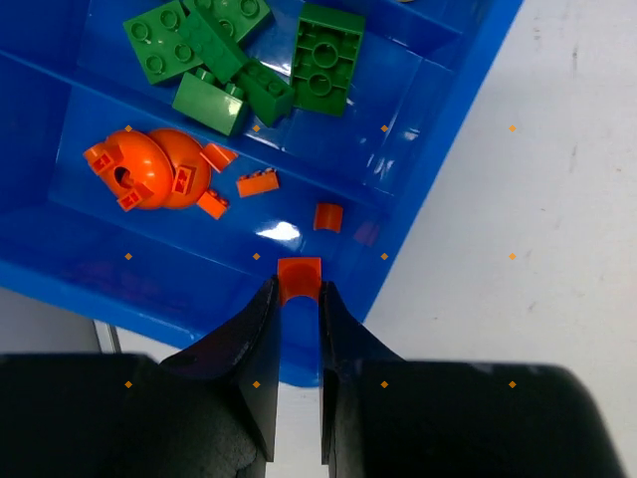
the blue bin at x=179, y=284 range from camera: 21.1 centimetres
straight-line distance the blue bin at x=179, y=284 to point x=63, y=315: 11.3 centimetres
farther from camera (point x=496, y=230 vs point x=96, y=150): point x=496, y=230
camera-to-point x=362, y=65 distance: 21.7 centimetres
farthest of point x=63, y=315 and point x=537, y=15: point x=63, y=315
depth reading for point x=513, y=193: 24.6 centimetres
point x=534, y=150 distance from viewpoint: 23.8 centimetres
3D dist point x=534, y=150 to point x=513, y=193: 2.8 centimetres
